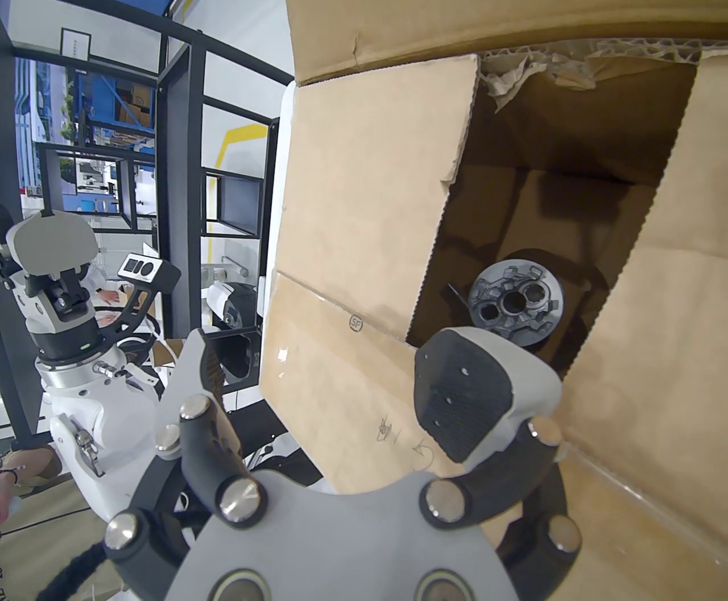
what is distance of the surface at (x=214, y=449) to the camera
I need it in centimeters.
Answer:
The camera is 6.6 centimeters from the surface at (x=214, y=449).
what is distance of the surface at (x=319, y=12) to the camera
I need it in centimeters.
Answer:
The camera is 12.5 centimeters from the surface at (x=319, y=12).
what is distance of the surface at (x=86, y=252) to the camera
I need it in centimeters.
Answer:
The camera is 22.9 centimeters from the surface at (x=86, y=252).
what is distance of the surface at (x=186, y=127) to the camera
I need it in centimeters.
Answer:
The camera is 50.4 centimeters from the surface at (x=186, y=127).
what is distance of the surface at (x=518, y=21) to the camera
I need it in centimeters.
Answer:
The camera is 7.8 centimeters from the surface at (x=518, y=21).
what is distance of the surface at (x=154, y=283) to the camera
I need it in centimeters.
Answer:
The camera is 30.6 centimeters from the surface at (x=154, y=283).
